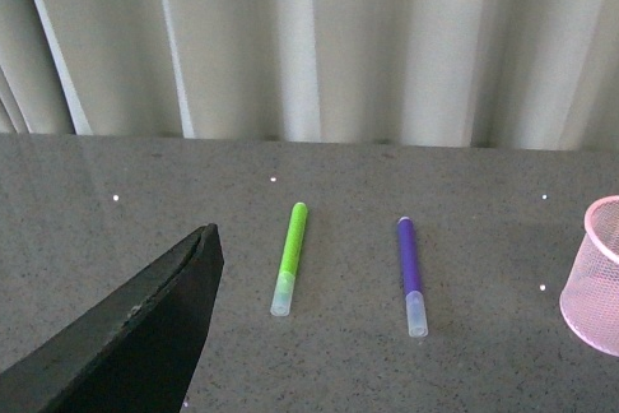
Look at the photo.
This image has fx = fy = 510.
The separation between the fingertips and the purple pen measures 34 cm.
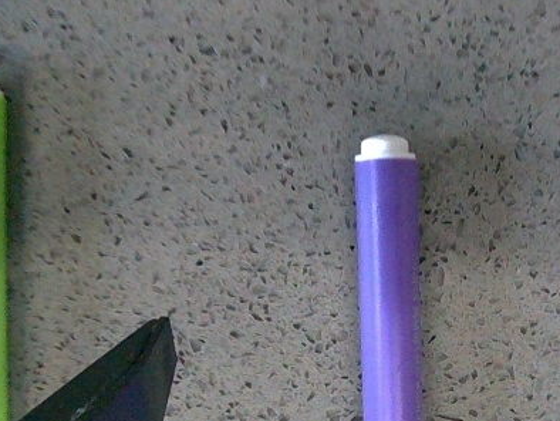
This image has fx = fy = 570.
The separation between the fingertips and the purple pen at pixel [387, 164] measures 5 cm.
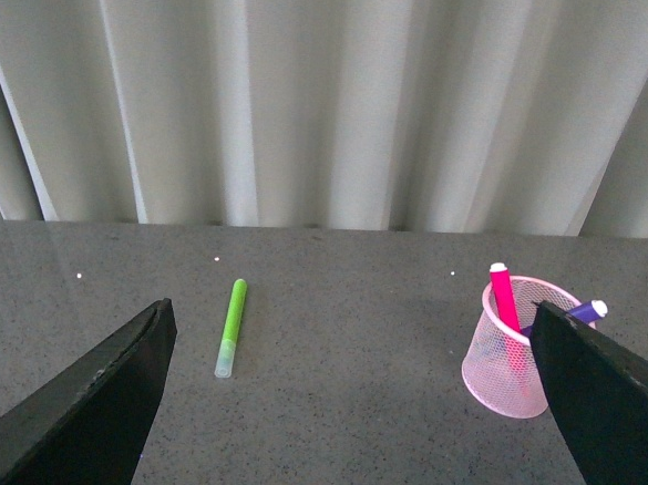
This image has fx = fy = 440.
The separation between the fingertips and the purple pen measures 35 cm.
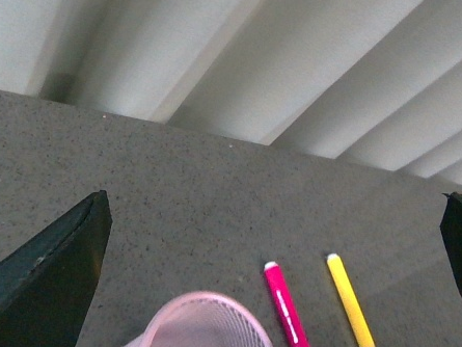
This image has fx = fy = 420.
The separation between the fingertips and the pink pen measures 32 cm.
